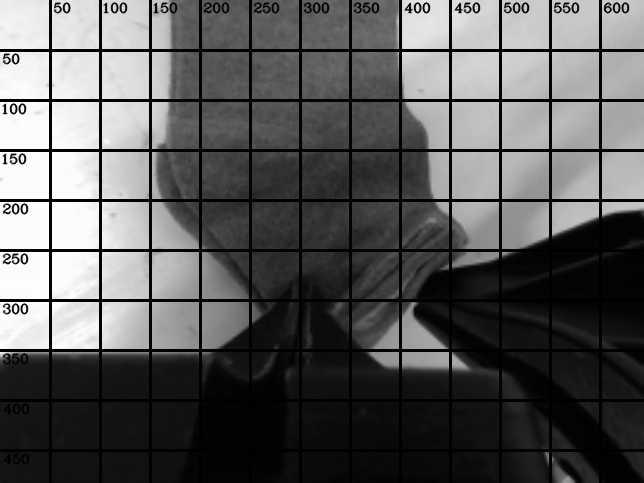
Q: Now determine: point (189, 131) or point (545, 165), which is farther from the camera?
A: point (545, 165)
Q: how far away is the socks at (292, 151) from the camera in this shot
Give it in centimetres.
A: around 14.3 centimeters
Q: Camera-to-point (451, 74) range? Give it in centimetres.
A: around 17.3 centimeters
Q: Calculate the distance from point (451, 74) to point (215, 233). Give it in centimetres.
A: around 12.4 centimeters
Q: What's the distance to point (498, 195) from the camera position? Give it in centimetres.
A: around 19.0 centimeters
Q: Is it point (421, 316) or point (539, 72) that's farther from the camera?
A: point (539, 72)
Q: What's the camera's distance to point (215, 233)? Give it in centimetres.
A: around 13.8 centimeters
